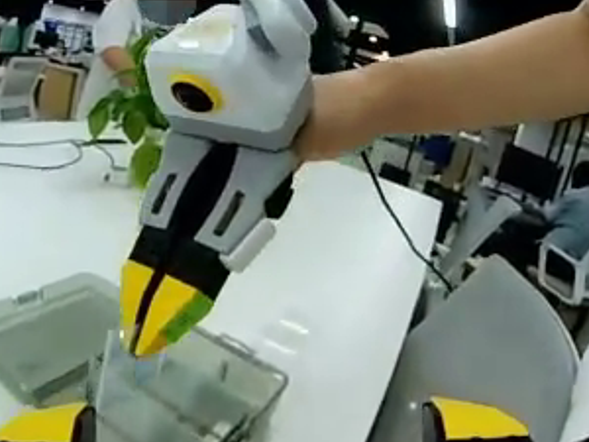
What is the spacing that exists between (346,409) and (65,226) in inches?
17.32

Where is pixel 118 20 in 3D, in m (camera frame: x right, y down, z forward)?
(-0.663, -0.783, 1.365)

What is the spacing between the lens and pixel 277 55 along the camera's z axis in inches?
7.13

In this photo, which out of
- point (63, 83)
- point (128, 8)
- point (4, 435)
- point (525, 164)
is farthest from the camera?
point (63, 83)

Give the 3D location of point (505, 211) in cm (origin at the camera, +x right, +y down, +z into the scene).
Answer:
(78.1, -3.8, 139.0)

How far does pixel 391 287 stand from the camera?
67.4 centimetres

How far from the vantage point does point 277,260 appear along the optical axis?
64.1 cm

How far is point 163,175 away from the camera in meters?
0.227

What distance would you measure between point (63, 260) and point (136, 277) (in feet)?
1.006

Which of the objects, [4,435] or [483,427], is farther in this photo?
[483,427]

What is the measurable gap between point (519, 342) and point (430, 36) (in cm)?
564.1

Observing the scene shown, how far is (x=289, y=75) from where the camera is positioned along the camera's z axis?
0.189 m

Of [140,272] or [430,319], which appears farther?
[430,319]

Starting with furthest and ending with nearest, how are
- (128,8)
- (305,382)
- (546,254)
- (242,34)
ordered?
(546,254) → (128,8) → (305,382) → (242,34)

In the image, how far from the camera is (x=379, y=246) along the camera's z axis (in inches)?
34.53

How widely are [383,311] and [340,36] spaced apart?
73.05 inches

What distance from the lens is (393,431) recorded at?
0.342 meters

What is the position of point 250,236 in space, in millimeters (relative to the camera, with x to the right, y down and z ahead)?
(-22, 8, 203)

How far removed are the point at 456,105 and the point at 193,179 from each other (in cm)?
18.8

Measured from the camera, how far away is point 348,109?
9.71 inches

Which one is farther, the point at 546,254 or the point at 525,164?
the point at 525,164

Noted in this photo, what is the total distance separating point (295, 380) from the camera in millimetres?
380

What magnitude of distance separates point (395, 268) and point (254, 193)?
0.615m
